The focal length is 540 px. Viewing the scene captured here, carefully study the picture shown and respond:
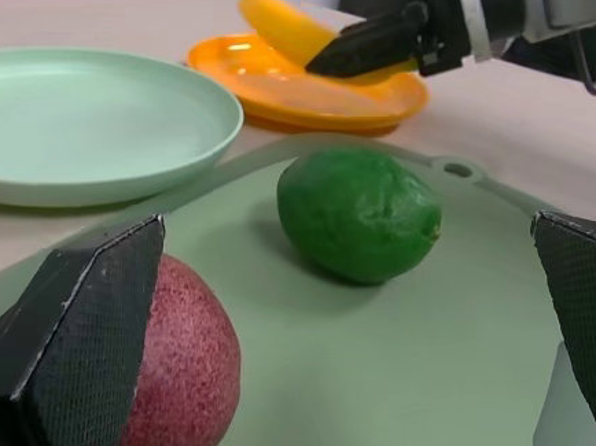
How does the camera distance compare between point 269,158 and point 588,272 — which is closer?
point 588,272

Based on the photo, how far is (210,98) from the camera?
35.8 cm

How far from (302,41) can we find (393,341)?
207 millimetres

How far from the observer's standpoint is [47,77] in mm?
368

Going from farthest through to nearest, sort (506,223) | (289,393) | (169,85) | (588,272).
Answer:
(169,85) → (506,223) → (289,393) → (588,272)

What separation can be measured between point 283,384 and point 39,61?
0.308 m

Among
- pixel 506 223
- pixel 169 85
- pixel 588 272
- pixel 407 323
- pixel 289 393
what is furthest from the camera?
pixel 169 85

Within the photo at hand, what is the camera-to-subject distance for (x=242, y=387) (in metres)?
0.180

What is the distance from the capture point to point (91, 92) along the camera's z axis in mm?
364

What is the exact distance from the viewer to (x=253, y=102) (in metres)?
0.362

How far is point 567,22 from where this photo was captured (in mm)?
285

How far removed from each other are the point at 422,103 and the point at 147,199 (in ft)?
0.760

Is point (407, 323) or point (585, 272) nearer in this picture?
point (585, 272)

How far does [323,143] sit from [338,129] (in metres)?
0.023

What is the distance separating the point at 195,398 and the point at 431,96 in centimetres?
41.9

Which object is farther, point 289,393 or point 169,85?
point 169,85

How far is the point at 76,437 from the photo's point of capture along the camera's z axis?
68 millimetres

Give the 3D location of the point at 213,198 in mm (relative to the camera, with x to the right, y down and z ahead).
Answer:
(-43, -13, 279)

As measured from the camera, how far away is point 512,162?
0.383 metres

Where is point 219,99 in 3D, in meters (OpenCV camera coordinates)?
(-0.052, -0.081, 0.351)

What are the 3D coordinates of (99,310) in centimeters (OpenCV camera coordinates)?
(-2.7, 1.2, 7.4)

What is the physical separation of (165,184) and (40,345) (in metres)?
0.216

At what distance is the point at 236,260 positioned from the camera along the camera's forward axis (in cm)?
23.7
